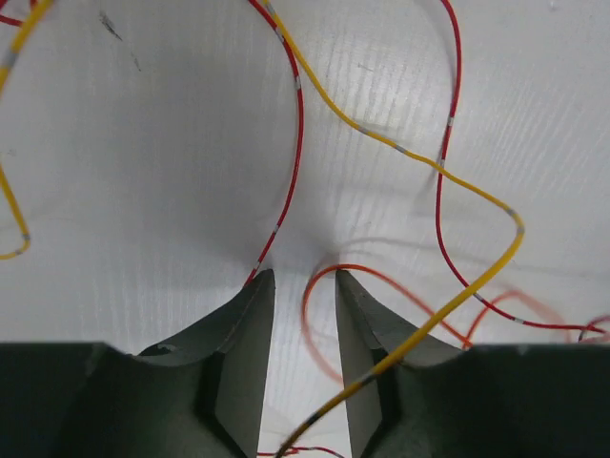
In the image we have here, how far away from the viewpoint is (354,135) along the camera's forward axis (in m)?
0.123

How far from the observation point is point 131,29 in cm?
10.3

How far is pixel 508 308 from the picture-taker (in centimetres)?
16.7

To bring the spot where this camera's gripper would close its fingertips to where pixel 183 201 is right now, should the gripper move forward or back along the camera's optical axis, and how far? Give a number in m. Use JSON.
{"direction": "back", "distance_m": 0.020}

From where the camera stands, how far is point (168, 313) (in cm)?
15.2

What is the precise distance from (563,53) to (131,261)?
165 mm

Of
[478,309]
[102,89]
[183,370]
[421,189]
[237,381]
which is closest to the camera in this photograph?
[183,370]

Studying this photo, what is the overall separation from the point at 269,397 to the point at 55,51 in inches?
6.40

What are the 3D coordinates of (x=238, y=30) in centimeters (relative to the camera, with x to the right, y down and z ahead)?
(-1.5, -6.1, 10.5)

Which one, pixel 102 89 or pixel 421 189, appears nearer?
pixel 102 89

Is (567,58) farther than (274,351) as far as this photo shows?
No

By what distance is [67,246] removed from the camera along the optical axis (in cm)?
13.4

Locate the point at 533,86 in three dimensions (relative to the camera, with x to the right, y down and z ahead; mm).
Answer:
(81, -52, 119)

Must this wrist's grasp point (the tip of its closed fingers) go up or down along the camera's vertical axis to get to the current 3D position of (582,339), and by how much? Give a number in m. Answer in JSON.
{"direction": "down", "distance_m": 0.033}

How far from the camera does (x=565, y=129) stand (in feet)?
0.416

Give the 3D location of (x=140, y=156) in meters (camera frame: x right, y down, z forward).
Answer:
(-0.049, -0.027, 0.120)

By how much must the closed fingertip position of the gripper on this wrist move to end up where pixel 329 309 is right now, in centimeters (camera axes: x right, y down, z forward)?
(1.7, 1.2, 0.9)

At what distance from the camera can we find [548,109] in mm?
123

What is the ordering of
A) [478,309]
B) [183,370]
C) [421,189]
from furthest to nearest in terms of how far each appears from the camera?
1. [478,309]
2. [421,189]
3. [183,370]

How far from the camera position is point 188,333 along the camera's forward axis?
83mm

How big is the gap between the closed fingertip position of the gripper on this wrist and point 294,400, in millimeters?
72

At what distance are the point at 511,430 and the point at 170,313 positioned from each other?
0.143m

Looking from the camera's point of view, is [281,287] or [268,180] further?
[281,287]

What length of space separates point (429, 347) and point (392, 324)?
16mm

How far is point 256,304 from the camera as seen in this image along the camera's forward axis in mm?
103

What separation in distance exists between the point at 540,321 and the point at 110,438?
196 millimetres

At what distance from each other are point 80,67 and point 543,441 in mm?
130
